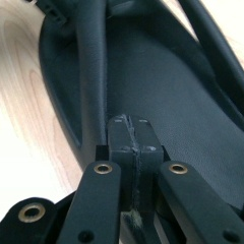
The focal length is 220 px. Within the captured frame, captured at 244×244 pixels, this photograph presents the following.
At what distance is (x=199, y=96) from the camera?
15.2 centimetres

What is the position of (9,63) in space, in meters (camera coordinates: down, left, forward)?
(-0.058, 0.112, 0.213)

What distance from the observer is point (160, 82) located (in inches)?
6.59

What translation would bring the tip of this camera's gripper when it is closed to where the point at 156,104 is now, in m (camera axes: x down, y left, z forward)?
(-0.019, -0.022, 0.049)

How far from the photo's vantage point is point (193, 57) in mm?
168

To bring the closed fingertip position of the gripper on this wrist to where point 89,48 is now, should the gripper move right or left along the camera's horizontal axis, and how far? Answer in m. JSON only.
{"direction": "left", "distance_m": 0.023}

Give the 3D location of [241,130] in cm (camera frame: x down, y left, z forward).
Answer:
(0.5, -6.7, 12.8)

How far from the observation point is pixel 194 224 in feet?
0.164

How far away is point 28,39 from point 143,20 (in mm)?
118

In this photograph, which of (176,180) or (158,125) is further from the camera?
(158,125)

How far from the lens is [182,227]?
0.056 m

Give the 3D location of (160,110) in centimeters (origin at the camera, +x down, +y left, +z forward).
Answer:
(-0.8, -2.7, 15.7)

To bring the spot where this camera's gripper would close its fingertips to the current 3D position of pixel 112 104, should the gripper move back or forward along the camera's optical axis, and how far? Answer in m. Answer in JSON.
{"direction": "forward", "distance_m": 0.056}

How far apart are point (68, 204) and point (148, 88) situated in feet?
0.391

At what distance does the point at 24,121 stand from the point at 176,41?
0.140 metres

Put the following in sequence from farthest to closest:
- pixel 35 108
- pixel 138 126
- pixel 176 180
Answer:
pixel 35 108 → pixel 138 126 → pixel 176 180

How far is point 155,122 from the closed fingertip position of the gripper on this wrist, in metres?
0.046

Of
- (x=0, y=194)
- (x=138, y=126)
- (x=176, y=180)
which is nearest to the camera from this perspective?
(x=176, y=180)

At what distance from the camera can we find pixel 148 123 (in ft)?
0.325

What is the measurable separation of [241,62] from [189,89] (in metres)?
0.044

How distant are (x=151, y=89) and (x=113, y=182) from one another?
0.113 metres

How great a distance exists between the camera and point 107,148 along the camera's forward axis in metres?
0.089

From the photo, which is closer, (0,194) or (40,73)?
(0,194)

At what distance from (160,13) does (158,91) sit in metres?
0.073

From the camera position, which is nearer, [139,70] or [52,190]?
[52,190]

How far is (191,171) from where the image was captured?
0.070 meters

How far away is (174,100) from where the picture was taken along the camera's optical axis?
15.8 cm
